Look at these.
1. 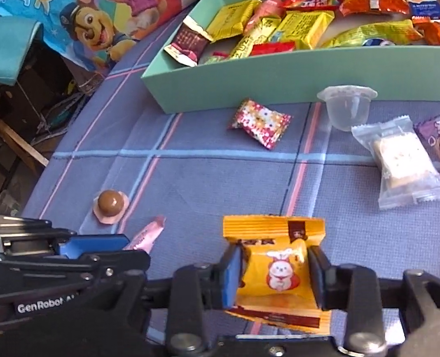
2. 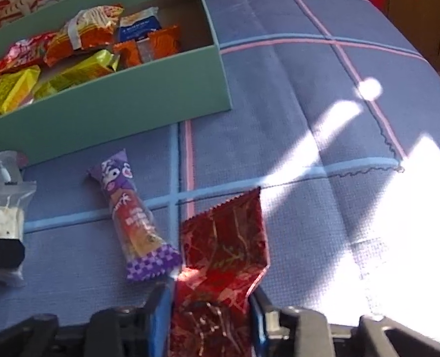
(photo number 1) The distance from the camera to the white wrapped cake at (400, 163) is 0.178 meters.
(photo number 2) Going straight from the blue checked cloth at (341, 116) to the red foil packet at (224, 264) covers 0.166 meters.
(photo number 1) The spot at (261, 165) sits 0.249 meters from the camera.
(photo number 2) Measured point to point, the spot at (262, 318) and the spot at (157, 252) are 0.107 meters apart.
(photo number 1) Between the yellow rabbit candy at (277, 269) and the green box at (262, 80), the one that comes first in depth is the yellow rabbit candy.
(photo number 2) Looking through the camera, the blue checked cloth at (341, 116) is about 0.258 meters away.
